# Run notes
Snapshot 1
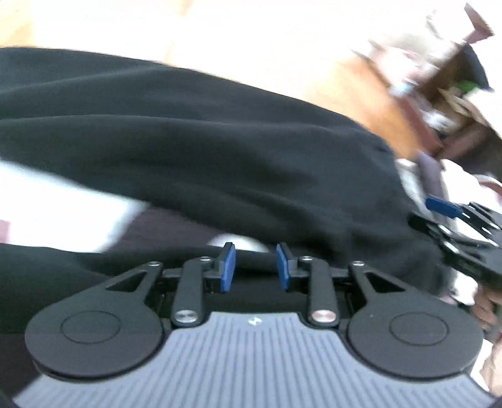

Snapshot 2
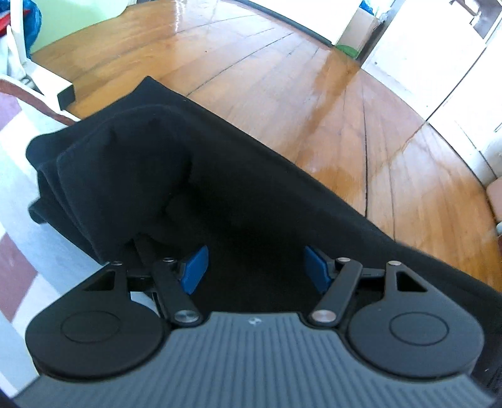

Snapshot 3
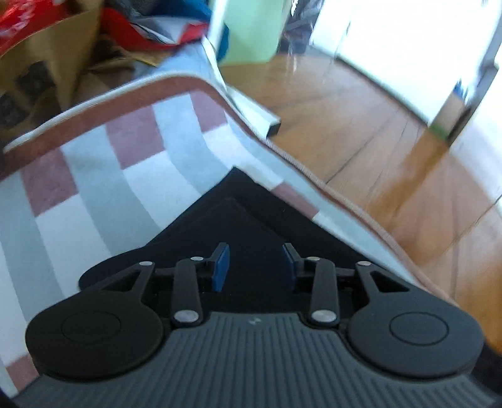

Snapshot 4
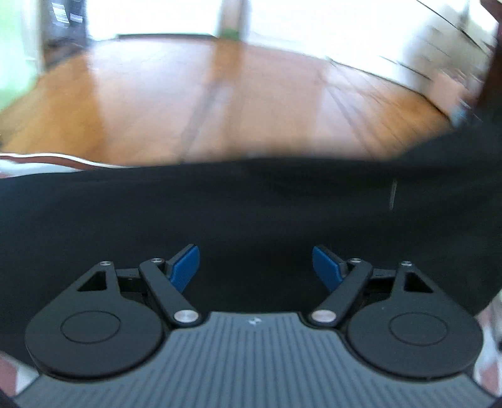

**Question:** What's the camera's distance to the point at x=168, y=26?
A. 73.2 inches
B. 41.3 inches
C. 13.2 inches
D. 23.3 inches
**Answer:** B

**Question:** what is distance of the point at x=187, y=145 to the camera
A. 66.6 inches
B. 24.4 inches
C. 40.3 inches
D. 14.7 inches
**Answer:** D

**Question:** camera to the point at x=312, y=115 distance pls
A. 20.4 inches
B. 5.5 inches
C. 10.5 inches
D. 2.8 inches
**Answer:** A

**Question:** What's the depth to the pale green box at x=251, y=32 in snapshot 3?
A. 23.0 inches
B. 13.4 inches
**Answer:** A

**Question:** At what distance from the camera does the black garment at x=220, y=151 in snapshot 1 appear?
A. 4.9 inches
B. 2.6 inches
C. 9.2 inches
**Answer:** C

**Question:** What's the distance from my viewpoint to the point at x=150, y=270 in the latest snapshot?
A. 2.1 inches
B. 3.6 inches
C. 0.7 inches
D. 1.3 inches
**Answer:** B

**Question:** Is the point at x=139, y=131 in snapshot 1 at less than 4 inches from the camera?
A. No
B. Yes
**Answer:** A

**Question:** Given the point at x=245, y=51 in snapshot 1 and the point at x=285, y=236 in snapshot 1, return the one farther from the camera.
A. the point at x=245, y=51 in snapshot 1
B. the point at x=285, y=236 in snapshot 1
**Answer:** A

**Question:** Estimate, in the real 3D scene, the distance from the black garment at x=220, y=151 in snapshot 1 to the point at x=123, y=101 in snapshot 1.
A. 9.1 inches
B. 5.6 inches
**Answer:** B

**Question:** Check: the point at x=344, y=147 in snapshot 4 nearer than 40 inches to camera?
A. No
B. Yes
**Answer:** B

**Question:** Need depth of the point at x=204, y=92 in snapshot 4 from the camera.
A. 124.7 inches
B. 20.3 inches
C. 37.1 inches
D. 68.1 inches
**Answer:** B

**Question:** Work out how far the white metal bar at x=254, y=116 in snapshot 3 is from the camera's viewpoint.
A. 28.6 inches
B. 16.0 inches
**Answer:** B

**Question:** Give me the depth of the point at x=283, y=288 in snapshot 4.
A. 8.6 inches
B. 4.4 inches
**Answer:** A

